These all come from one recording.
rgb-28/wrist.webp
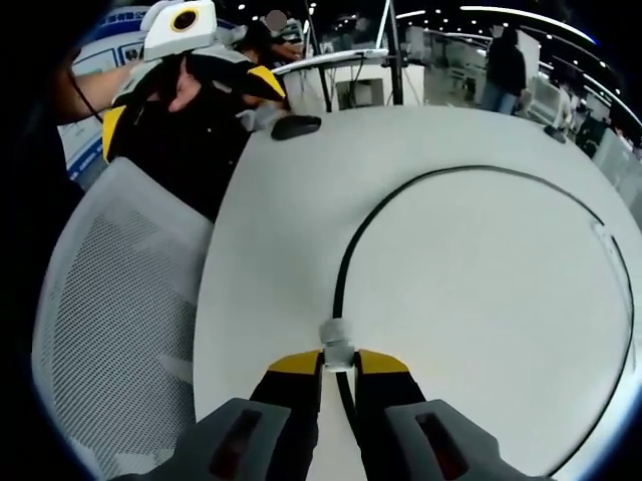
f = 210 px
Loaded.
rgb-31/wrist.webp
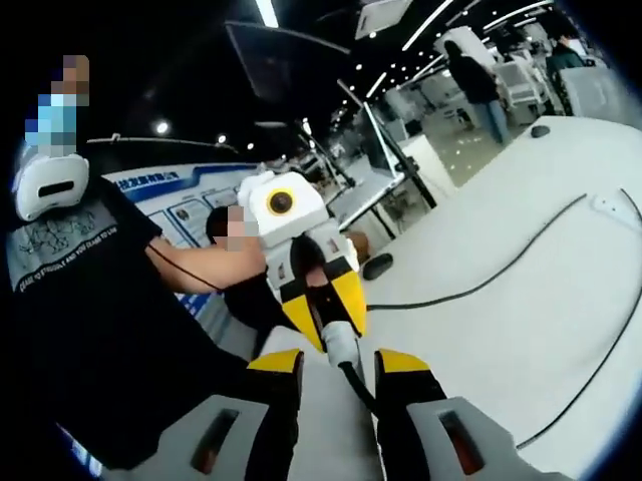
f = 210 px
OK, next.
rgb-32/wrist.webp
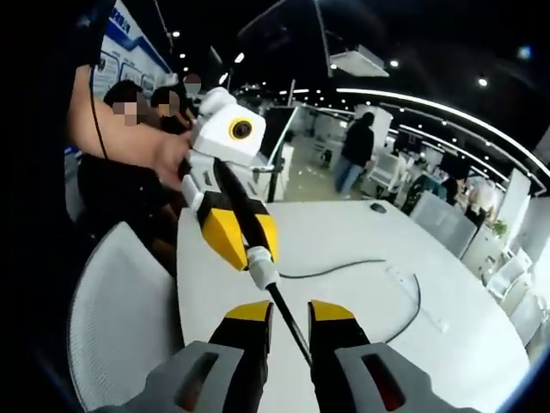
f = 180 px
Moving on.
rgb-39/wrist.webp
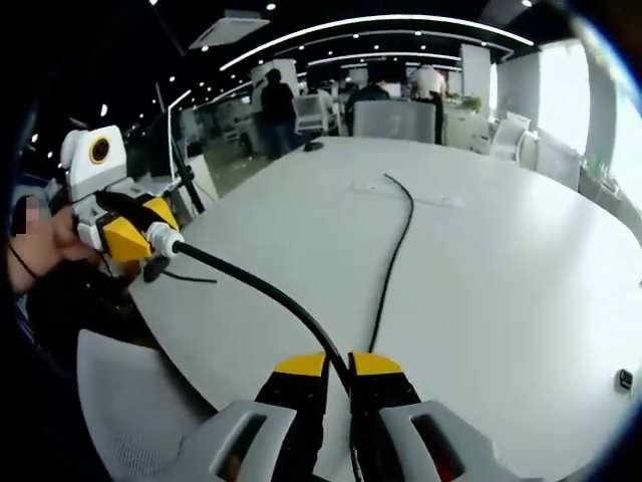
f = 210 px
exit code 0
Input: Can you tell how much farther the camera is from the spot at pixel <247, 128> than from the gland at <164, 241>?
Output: The depth of the spot at pixel <247, 128> exceeds that of the gland at <164, 241> by 355.2 cm.
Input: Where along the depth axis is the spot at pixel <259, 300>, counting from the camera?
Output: The range from the camera to the spot at pixel <259, 300> is 33.4 cm.
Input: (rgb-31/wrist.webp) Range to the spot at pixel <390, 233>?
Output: The estimated depth of the spot at pixel <390, 233> from the camera is 187.3 cm.
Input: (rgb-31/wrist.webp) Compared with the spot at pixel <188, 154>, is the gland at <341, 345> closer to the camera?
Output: Yes.
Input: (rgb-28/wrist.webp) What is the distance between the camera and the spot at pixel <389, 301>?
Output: The depth at the spot at pixel <389, 301> is 15.5 cm.
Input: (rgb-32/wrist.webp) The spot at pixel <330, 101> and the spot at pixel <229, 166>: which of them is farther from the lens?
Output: Ranking the spot at pixel <330, 101> and the spot at pixel <229, 166> by depth, the farther comes out as the spot at pixel <330, 101>.
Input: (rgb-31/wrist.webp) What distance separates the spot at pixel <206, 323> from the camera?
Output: Looking through the camera, the spot at pixel <206, 323> is about 132.8 cm away.
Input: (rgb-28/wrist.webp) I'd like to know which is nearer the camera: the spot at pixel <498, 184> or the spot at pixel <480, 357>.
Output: The nearer to the camera, of the spot at pixel <498, 184> and the spot at pixel <480, 357>, is the spot at pixel <480, 357>.
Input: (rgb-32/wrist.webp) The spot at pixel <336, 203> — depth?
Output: From the lens, the spot at pixel <336, 203> is about 87.1 cm away.
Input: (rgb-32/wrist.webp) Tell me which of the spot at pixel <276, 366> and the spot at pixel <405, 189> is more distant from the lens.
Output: Measured from the camera, the farther of the spot at pixel <276, 366> and the spot at pixel <405, 189> is the spot at pixel <405, 189>.
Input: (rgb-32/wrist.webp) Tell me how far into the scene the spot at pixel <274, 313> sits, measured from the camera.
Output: The distance from the camera to the spot at pixel <274, 313> is 32.8 cm.
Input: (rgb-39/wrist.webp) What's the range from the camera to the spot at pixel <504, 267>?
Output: The estimated depth of the spot at pixel <504, 267> from the camera is 30.5 cm.
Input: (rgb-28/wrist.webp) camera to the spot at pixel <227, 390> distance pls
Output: The spot at pixel <227, 390> appears at a camera distance of 12.7 cm.
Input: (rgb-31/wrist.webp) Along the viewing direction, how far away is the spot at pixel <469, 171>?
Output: The distance between the lens and the spot at pixel <469, 171> is 206.1 cm.
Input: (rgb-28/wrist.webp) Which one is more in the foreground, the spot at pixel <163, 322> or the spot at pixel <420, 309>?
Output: Between the spot at pixel <163, 322> and the spot at pixel <420, 309>, the lens is nearest to the spot at pixel <420, 309>.
